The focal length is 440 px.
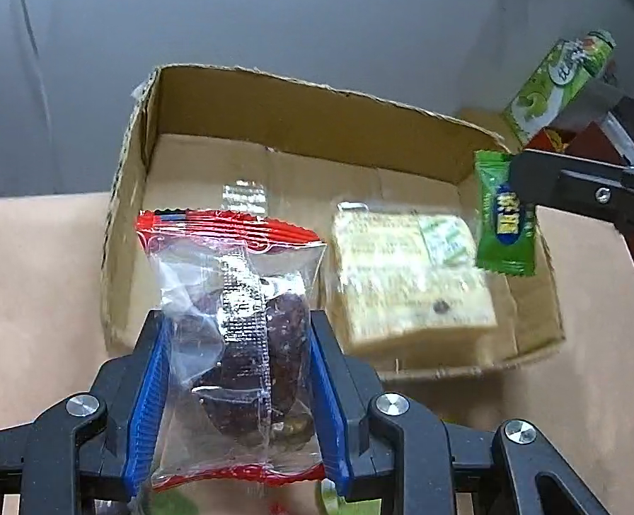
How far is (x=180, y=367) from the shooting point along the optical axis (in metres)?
0.098

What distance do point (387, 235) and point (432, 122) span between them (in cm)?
9.7

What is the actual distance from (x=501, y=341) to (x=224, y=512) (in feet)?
0.665

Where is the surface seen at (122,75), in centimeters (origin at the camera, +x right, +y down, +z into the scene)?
(-29.3, -28.0, 57.7)

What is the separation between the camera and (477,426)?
0.259 m

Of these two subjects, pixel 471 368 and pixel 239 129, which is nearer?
pixel 471 368

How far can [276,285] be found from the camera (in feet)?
0.355

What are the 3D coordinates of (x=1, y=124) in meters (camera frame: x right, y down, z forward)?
(-0.538, -0.221, 0.578)

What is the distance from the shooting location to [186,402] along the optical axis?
0.097 meters

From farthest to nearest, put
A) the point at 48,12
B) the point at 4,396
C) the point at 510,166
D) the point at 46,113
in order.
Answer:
the point at 46,113
the point at 48,12
the point at 4,396
the point at 510,166

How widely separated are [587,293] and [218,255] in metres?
0.386

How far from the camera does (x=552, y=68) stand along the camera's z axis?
0.756 meters

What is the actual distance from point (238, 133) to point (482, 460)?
24.9cm

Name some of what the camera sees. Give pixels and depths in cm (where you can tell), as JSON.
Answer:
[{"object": "small glossy green sachet", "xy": [502, 222], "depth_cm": 14.4}, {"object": "flat pale cracker pack", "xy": [417, 286], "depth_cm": 24.0}, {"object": "open cardboard box", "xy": [132, 164]}]

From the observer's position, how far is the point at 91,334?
20.0 cm

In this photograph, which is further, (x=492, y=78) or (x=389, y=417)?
(x=492, y=78)

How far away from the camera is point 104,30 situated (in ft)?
1.620

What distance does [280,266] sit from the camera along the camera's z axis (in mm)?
112
